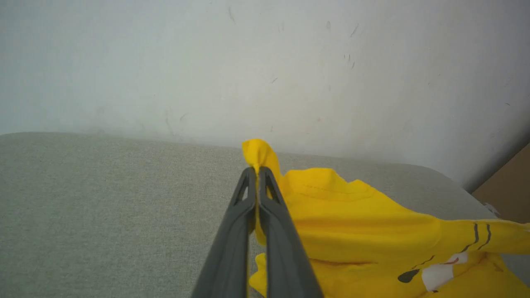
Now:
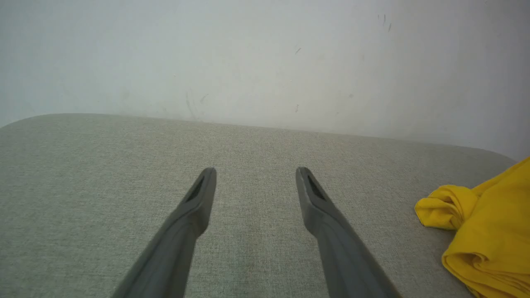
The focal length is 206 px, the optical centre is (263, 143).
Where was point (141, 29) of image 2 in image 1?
[123, 49]
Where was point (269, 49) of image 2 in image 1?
[250, 77]
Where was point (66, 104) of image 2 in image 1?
[31, 118]
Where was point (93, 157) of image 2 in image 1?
[84, 191]
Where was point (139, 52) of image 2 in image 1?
[119, 71]
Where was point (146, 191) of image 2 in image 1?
[145, 227]
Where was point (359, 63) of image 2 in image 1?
[328, 94]
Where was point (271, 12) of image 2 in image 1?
[254, 45]
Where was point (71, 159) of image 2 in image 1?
[61, 194]
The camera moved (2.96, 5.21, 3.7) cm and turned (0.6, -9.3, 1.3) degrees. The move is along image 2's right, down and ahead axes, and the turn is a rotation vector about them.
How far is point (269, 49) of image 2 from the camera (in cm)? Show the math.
Same point in image 1: (250, 77)
Lens distortion: small
Corrected for the turn = (250, 77) rotated by (-0.6, 9.3, -1.3) degrees = (282, 79)
Shift in y = 79 - 49 = 30 px
Pixels from centre = 79 - 143 = -64 px
Depth = (focal length * move down - pixels from centre * move ahead) / shift = (206 * 5.21 - (-64) * 3.7) / 30 = (1073.26 - (-236.8)) / 30 = 1310.06 / 30 = 43.7 cm
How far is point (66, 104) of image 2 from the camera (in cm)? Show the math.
Same point in image 1: (31, 118)
Lens distortion: too large to triangulate
Depth by eye ~ 47.6 cm
